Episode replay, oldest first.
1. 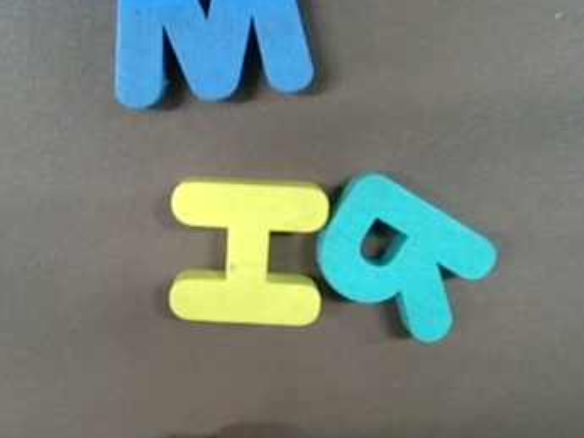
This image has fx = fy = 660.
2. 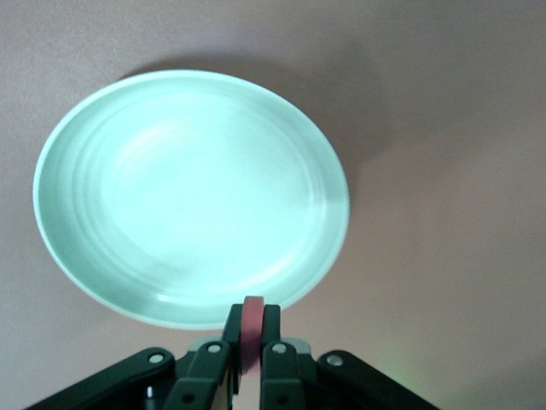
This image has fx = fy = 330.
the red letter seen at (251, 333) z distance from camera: 13.3 cm
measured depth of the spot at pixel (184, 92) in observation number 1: 13.4 cm
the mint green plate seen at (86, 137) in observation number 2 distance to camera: 19.6 cm
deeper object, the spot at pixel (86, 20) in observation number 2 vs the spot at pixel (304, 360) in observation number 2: The spot at pixel (86, 20) in observation number 2
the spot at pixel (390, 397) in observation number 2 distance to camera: 9.2 cm
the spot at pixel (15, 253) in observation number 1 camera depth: 13.7 cm
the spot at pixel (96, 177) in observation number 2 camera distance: 21.6 cm
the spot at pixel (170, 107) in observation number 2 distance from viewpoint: 19.7 cm
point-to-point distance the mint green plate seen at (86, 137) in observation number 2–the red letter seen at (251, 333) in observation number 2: 15.3 cm
